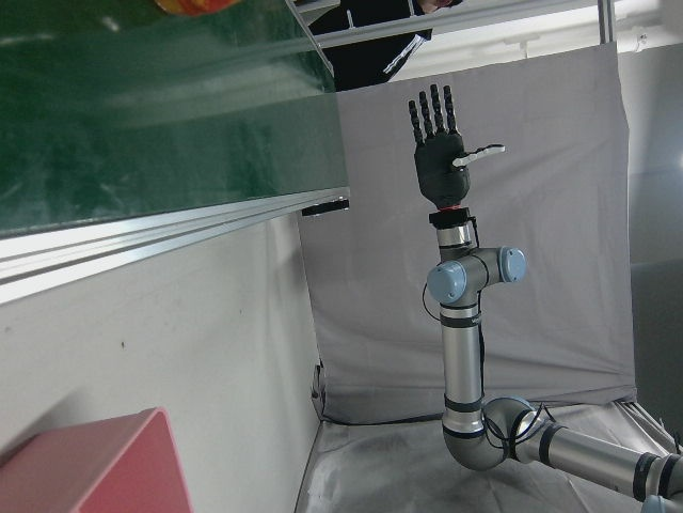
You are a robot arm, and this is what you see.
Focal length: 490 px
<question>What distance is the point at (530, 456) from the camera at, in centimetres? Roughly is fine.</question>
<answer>Approximately 104 centimetres</answer>
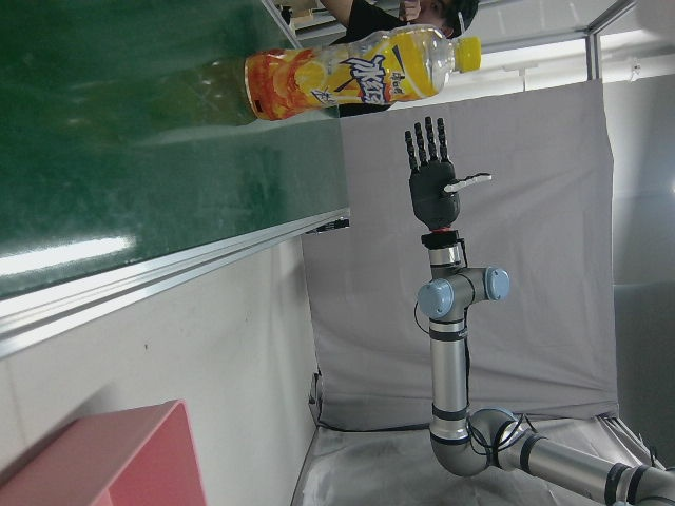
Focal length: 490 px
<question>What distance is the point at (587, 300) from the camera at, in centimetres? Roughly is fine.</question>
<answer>Approximately 146 centimetres</answer>
